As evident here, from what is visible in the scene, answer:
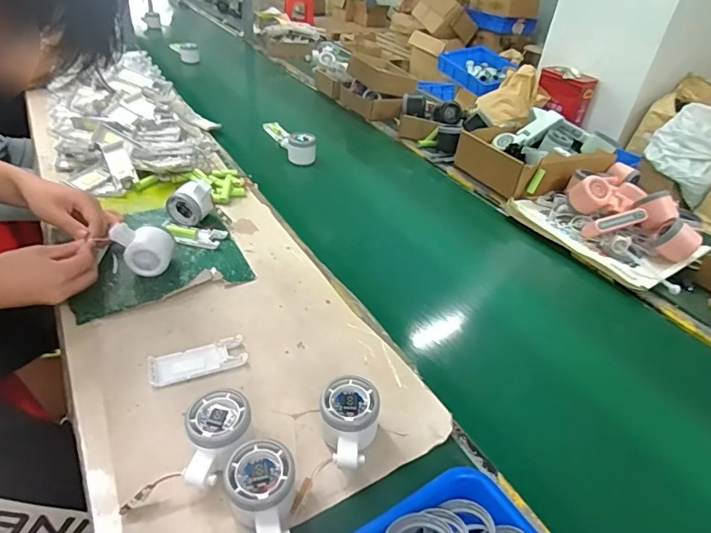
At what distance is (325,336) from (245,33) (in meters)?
1.564

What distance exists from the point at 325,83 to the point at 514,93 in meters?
1.647

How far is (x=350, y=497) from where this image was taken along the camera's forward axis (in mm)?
429

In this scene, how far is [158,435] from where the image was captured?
459 mm

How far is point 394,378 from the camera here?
21.02 inches

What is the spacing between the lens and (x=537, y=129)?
1.010m

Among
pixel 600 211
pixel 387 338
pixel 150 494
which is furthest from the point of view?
pixel 600 211

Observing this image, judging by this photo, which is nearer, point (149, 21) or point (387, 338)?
point (387, 338)

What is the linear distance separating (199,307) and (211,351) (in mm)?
83

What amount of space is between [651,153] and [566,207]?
1567 millimetres

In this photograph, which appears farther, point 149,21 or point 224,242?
point 149,21

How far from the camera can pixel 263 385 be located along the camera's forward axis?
1.694ft

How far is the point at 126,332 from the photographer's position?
557 mm

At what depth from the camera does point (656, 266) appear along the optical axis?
746 millimetres

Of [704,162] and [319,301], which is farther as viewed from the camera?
[704,162]

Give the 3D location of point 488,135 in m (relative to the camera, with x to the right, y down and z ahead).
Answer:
(0.287, -0.283, 1.014)

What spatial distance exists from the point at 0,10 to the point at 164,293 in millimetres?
332

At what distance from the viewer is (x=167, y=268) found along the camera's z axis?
649 mm

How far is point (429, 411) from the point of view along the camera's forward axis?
19.56 inches

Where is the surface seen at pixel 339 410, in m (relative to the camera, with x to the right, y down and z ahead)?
(-0.015, 0.137, 0.446)

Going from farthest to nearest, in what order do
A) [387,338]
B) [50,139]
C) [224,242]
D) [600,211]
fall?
[50,139] → [600,211] → [224,242] → [387,338]

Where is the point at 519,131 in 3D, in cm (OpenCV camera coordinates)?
(35.6, -29.3, 102.0)

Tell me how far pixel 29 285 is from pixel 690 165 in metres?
2.298
